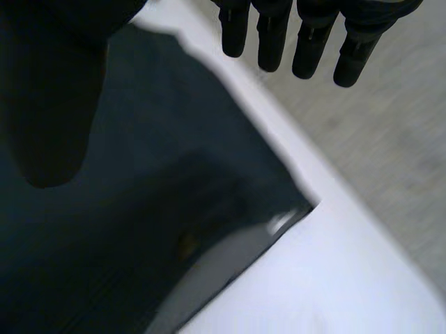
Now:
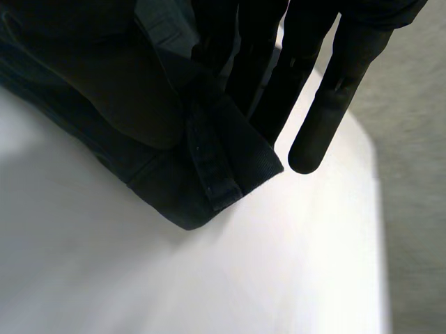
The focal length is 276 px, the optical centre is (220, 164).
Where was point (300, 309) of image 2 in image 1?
out of view
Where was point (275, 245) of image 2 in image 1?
out of view
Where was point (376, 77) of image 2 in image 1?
[442, 241]
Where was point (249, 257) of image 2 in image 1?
out of view
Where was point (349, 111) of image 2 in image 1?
[414, 269]
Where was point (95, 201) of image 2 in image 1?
out of view
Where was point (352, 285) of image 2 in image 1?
out of view
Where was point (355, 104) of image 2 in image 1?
[420, 263]
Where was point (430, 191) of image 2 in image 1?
out of view
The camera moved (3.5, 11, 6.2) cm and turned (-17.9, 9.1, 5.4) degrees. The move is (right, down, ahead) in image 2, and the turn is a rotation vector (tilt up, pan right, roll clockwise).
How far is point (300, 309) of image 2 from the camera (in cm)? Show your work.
In image 1: out of view, so can't triangulate
Estimated depth ≈ 20.4 cm
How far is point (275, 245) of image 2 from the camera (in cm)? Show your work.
In image 1: out of view, so can't triangulate
Estimated depth ≈ 22.0 cm
